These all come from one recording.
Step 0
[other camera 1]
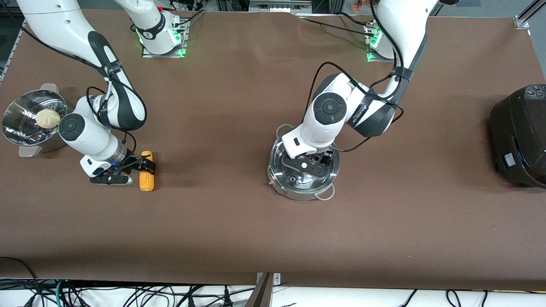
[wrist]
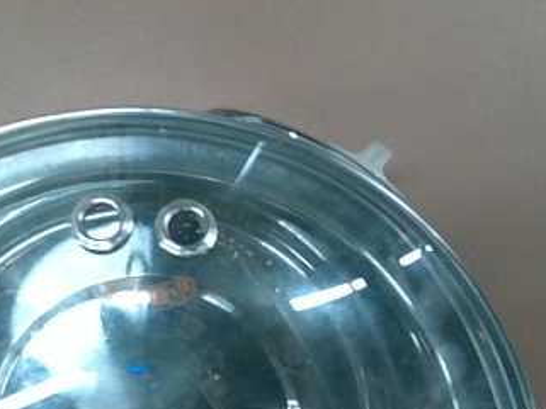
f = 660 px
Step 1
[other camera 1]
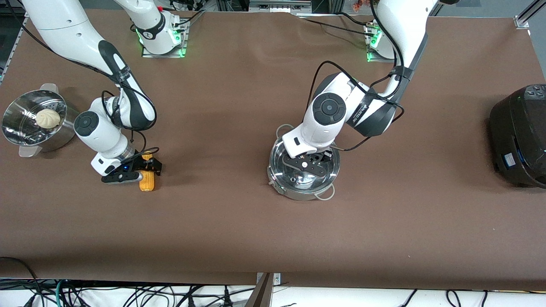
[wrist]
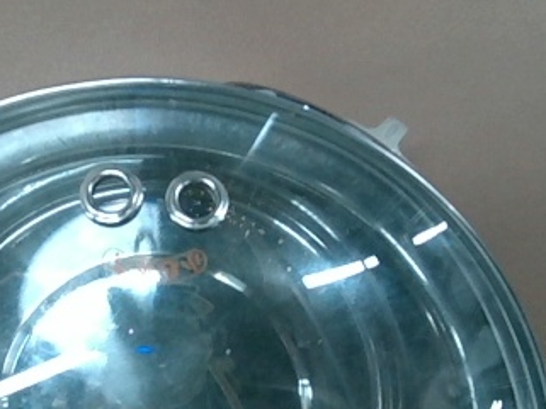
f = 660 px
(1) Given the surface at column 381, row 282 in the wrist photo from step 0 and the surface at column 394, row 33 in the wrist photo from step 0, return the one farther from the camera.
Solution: the surface at column 394, row 33 in the wrist photo from step 0
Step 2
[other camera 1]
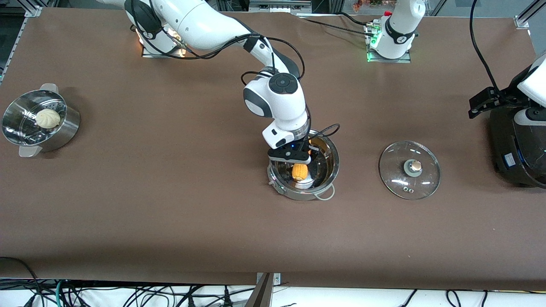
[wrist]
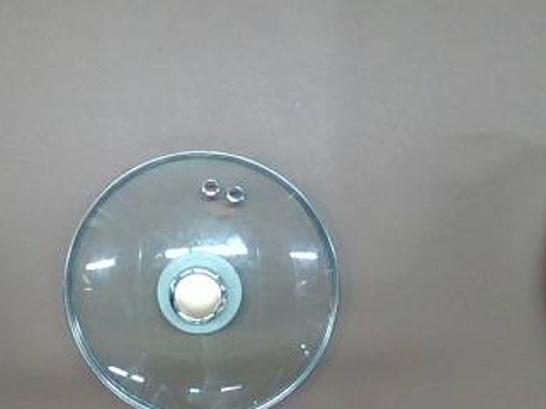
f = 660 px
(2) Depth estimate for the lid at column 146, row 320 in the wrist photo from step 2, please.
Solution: about 562 millimetres
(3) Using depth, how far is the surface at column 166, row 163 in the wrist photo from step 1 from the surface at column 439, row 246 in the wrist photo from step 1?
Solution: about 78 millimetres
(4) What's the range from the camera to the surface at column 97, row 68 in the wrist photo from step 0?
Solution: about 312 millimetres
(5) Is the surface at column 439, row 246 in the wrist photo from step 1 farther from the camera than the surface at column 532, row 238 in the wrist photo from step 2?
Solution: nope
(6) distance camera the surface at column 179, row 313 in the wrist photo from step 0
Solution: about 173 millimetres
